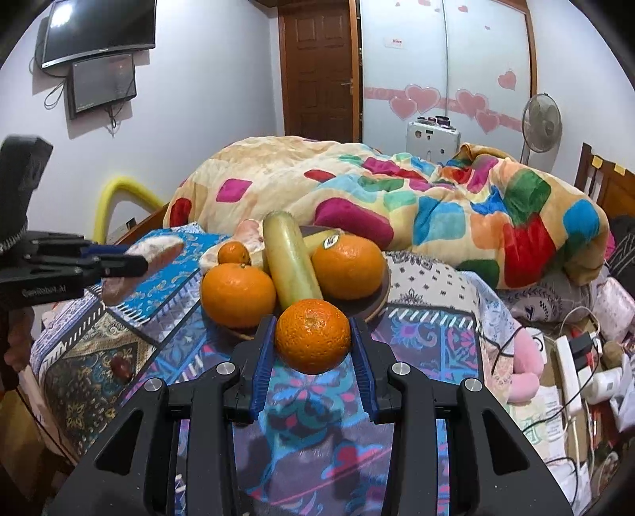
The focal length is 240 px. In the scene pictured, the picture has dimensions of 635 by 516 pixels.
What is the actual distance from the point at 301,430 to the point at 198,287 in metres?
0.195

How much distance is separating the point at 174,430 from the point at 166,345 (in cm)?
16.6

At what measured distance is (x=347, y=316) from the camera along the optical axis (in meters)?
0.203

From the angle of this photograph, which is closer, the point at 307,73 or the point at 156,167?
the point at 156,167

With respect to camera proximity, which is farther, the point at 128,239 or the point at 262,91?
the point at 262,91

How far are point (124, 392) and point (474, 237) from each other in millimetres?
578

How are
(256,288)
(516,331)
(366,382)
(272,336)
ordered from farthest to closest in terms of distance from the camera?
(516,331) → (256,288) → (272,336) → (366,382)

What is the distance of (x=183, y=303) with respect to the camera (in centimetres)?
23.9

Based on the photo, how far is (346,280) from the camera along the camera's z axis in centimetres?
19.6

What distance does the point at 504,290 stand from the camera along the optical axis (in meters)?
0.388

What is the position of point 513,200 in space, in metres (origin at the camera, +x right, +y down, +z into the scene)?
(0.516, -0.160, 0.448)

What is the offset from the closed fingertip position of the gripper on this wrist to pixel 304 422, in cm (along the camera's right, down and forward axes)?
(-0.5, 7.1, 1.2)

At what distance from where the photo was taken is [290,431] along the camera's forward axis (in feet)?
0.443

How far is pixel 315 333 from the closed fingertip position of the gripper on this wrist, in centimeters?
2.9

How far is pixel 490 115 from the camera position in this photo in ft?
4.111

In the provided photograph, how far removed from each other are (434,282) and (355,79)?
1.931 meters

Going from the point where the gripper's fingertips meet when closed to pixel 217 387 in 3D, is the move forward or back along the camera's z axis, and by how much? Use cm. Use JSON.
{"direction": "back", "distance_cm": 6.6}

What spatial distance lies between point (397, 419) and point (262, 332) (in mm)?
63

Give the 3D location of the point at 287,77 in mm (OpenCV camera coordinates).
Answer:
(-247, -2050, 2131)

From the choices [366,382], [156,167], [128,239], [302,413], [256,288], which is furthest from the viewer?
[156,167]

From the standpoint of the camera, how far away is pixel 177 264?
0.993 feet

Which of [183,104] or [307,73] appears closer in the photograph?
[183,104]

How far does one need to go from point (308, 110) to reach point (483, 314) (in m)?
2.662

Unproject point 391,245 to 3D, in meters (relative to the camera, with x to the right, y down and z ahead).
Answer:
(0.151, -0.032, 0.439)

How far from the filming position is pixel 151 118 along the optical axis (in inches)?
40.93

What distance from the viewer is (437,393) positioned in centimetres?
6.4

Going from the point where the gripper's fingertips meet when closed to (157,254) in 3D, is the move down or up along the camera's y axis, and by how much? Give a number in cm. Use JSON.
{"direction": "up", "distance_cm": 4.4}
